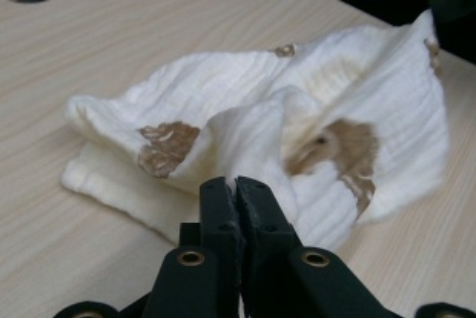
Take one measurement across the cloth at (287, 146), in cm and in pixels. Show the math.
True size ≈ 23.1 cm
Edges: (67, 187), (443, 118)
Size in the image = sqrt((443 - 67)^2 + (187 - 118)^2) = 382 px
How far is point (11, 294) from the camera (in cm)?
14.7
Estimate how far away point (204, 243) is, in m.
0.079
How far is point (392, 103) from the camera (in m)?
0.195
